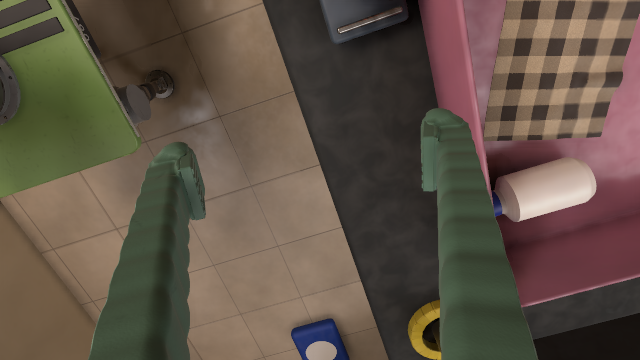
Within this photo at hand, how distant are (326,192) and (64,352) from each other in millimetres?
1279

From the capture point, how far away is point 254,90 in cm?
128.4

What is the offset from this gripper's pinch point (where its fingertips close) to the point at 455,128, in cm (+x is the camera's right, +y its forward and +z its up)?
(8.2, -3.3, 1.2)

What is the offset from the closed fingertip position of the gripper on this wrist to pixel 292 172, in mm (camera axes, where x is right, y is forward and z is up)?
(-102, 1182, 13)

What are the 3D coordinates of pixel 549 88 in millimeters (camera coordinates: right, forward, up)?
(322, 502, 128)

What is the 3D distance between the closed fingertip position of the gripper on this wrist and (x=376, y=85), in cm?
30.7

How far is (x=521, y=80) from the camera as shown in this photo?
497 mm

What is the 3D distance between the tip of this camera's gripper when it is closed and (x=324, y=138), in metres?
0.30

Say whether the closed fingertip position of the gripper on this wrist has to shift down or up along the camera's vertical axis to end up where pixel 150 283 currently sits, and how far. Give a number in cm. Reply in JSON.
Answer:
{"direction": "down", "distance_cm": 4.7}

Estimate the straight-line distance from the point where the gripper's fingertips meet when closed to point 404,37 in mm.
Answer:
325

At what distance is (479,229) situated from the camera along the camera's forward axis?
109 millimetres

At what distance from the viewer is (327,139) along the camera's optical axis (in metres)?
0.53

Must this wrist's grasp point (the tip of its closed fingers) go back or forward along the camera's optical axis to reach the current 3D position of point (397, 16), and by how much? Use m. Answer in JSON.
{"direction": "forward", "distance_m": 0.207}

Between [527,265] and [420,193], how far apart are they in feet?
0.66

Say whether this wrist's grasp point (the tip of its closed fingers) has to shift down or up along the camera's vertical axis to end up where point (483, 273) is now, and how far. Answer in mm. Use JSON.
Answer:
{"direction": "down", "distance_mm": 40}

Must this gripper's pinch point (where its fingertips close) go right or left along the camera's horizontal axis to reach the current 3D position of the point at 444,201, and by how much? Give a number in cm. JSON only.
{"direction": "right", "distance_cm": 5.2}

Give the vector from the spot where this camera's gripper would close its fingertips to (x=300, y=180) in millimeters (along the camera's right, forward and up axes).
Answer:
(-71, 1197, -18)

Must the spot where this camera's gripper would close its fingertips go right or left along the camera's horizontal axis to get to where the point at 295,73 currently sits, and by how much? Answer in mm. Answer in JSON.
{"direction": "left", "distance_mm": 27}

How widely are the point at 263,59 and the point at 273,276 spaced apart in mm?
930

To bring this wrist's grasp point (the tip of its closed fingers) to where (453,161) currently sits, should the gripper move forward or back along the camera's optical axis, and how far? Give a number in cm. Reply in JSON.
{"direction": "back", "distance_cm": 7.4}
